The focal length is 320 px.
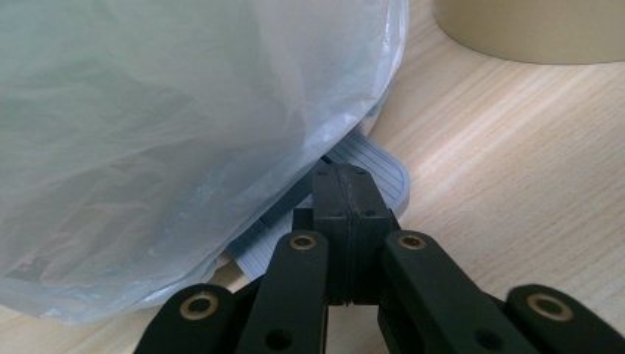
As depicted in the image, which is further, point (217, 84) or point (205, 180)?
point (205, 180)

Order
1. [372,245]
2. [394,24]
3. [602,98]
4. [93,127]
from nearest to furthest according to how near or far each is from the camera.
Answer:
1. [93,127]
2. [372,245]
3. [394,24]
4. [602,98]

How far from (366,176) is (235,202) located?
0.131 ft

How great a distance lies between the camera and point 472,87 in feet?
0.47

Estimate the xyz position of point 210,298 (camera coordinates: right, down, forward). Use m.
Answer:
(-0.018, 0.022, 0.057)

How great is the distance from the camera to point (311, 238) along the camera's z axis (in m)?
0.07

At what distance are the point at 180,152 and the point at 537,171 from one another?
117 millimetres

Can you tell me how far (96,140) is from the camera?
2.04 inches

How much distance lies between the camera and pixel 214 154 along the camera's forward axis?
3.09 inches

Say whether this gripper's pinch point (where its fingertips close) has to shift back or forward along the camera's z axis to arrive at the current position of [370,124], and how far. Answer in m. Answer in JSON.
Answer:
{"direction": "forward", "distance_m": 0.028}

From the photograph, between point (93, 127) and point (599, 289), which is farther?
point (599, 289)

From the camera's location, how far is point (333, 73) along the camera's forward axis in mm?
90

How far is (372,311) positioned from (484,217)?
50 millimetres

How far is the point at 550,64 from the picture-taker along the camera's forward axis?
137 mm

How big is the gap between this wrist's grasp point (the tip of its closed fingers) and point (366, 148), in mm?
25

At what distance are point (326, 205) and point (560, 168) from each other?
0.09 metres

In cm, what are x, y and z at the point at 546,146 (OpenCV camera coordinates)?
(8.6, -1.1, 11.7)

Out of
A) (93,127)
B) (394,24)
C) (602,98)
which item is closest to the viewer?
(93,127)

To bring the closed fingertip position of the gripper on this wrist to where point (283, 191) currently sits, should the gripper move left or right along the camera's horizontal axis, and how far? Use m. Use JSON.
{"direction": "left", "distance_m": 0.018}

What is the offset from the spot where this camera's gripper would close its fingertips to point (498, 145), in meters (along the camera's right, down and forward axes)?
(0.063, -0.020, 0.010)

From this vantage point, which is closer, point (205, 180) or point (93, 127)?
point (93, 127)

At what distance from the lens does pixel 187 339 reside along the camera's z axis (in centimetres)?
4.8

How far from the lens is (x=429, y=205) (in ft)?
0.39

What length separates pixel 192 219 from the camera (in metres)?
0.09

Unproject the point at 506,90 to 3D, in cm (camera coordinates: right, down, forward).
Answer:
(8.3, -3.7, 13.7)

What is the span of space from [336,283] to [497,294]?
0.05 metres

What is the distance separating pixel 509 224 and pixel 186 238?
0.340ft
